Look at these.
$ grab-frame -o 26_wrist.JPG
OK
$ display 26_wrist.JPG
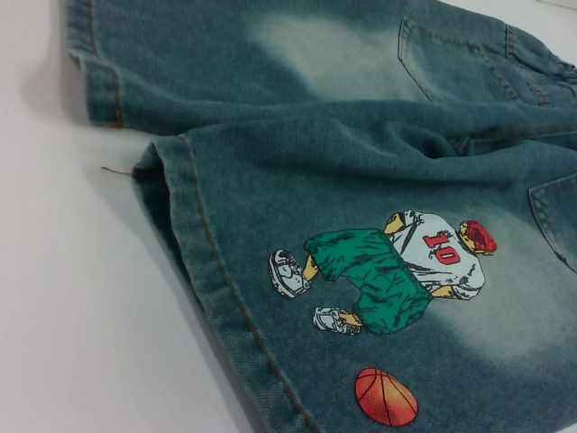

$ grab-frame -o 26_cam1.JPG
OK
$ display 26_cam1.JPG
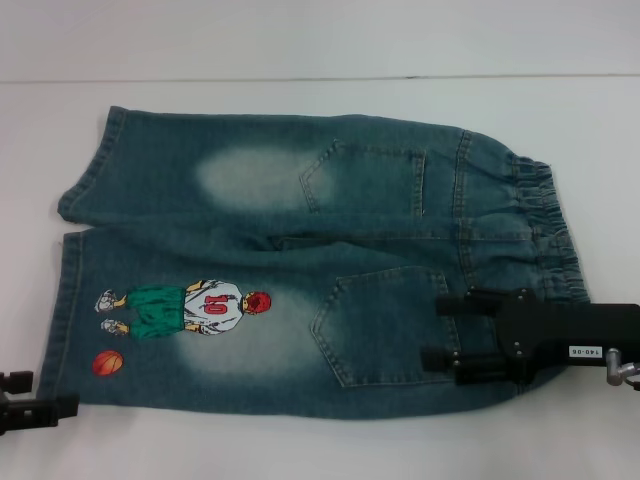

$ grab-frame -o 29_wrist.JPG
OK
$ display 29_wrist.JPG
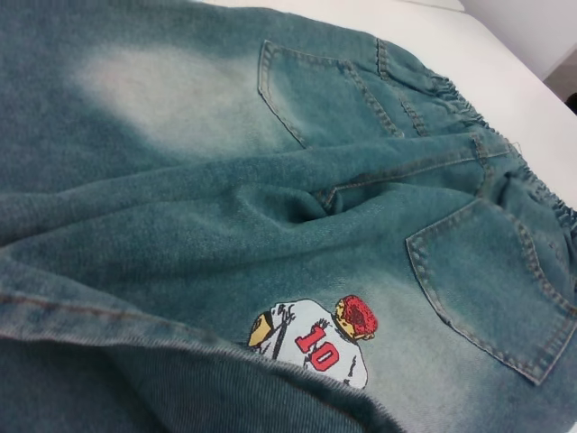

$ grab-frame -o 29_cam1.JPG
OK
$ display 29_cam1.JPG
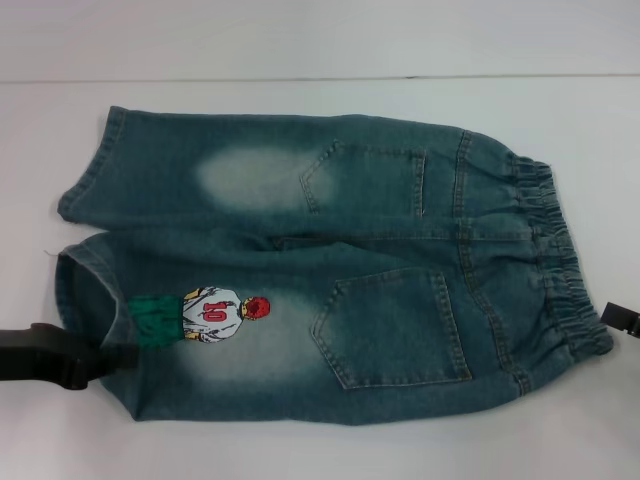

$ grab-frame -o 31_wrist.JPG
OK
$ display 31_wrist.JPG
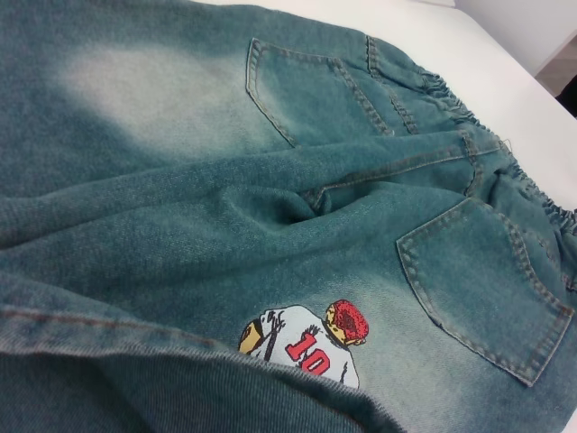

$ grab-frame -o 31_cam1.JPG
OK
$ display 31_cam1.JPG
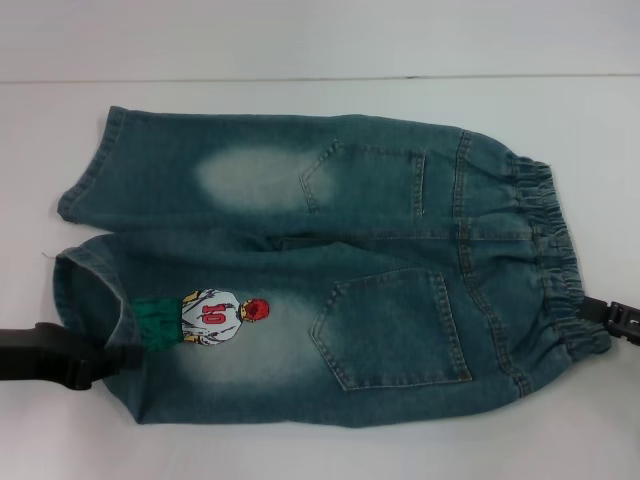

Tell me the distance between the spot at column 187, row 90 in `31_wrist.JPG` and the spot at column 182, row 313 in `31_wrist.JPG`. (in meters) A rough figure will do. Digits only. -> 0.16
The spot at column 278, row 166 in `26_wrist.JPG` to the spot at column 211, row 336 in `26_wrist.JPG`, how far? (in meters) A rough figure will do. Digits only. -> 0.10
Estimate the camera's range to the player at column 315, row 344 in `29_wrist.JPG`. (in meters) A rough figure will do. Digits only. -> 0.26
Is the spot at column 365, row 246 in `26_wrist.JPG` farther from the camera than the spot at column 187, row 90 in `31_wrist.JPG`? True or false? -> False.
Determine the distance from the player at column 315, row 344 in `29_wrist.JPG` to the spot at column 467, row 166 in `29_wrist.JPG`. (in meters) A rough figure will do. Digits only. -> 0.22
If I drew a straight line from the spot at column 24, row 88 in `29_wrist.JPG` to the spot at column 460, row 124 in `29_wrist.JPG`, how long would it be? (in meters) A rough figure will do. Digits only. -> 0.36
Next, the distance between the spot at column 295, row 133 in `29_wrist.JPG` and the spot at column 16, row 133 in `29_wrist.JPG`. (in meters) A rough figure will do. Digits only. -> 0.17
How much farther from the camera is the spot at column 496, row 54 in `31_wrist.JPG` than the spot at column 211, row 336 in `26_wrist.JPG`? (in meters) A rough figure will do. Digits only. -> 0.57
